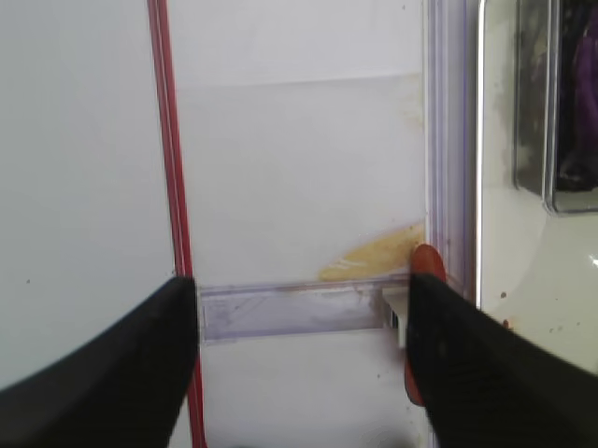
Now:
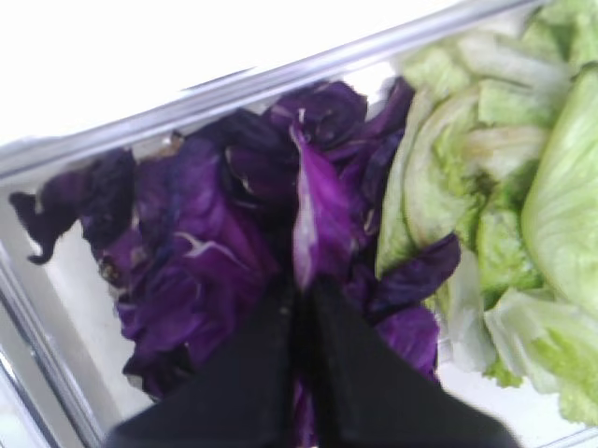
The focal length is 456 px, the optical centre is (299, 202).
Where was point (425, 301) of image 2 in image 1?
out of view
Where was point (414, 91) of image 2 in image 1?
out of view
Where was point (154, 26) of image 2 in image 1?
out of view
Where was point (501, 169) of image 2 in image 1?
out of view
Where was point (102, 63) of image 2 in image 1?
out of view
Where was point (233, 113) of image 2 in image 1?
out of view
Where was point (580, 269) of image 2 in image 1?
out of view
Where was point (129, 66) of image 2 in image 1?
out of view
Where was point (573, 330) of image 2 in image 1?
out of view
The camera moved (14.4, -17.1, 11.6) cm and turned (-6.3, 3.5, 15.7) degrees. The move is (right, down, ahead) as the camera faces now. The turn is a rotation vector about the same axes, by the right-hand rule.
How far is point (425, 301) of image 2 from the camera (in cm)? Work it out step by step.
Match in image 1: out of view, so can't triangulate
Estimated depth ≈ 15.6 cm
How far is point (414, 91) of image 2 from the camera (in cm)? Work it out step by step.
Match in image 1: out of view, so can't triangulate
Estimated depth ≈ 14.4 cm
